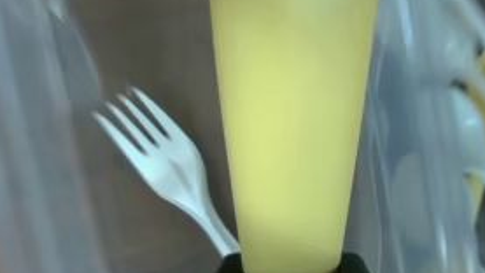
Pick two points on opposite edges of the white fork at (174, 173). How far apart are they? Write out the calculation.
Real size ≈ 2.6 cm
Opposite edges: (154, 190), (198, 155)
Size in pixels = √((198 - 154)² + (190 - 155)²) = 56 px
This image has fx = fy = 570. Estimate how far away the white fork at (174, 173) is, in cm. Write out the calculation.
Distance from the camera = focal length · real size / size in pixels = 570 · 2.6 / 56 = 26.5 cm
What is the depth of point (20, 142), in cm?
25.2
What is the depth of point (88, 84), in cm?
25.7
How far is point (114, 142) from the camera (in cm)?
26.2
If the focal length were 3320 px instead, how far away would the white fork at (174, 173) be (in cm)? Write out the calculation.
Distance from the camera = focal length · real size / size in pixels = 3320 · 2.6 / 56 = 154.1 cm
